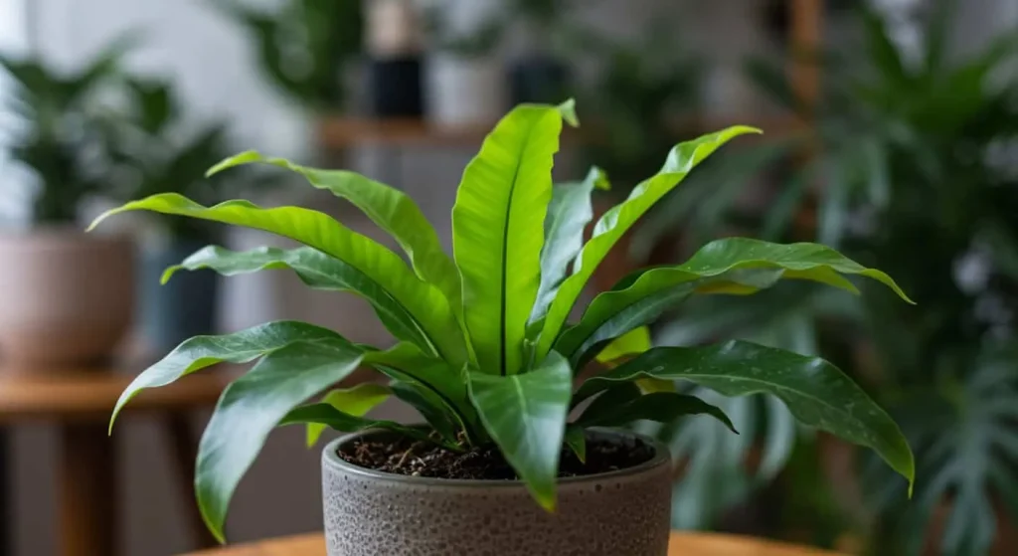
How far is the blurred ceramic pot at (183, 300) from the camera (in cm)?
148.5
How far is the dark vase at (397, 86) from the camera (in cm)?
180.5
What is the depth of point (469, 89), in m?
1.89
